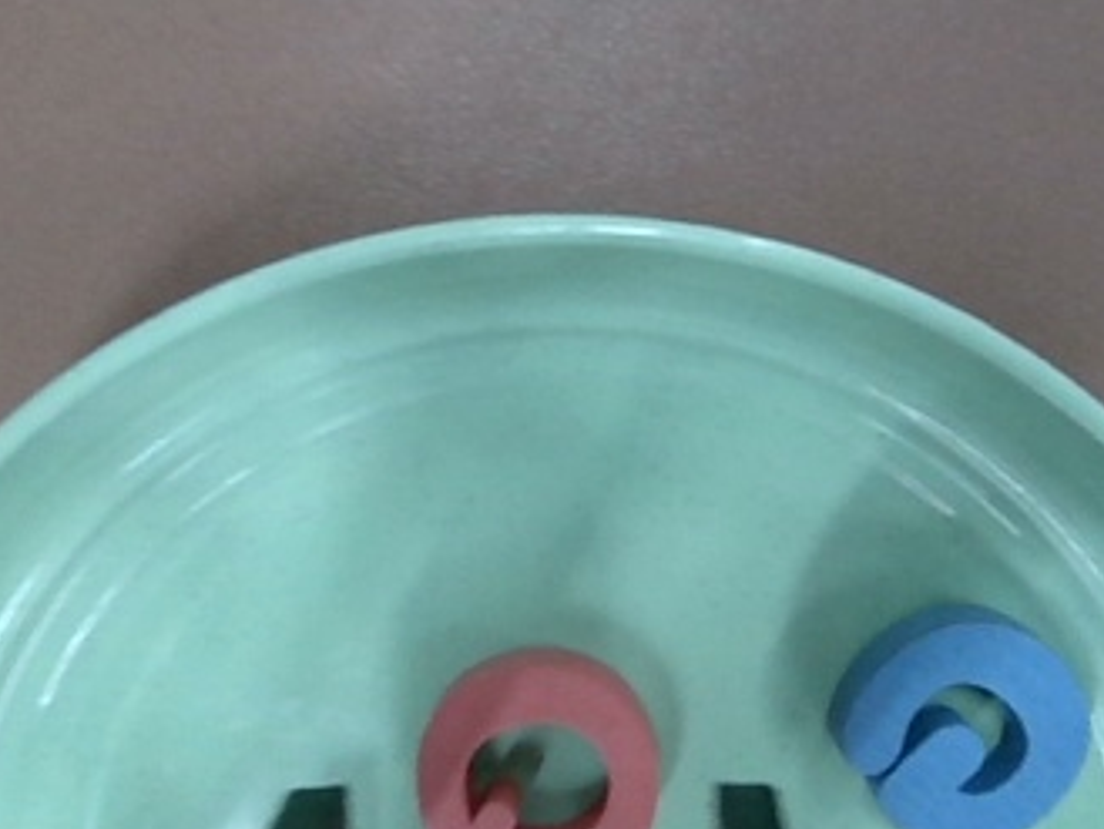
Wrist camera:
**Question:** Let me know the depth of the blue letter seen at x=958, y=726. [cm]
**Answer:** 17.1cm or so.

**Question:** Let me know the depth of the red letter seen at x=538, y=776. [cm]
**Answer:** 17.8cm or so.

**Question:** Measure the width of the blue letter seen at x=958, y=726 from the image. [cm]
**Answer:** Around 3.0cm, I'd say.

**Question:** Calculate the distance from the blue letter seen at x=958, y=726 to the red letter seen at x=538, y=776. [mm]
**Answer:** approx 57mm

